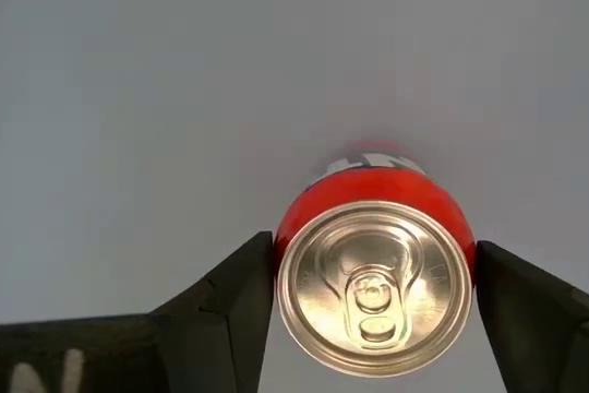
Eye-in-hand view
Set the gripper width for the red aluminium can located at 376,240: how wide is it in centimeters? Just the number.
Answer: 5.8
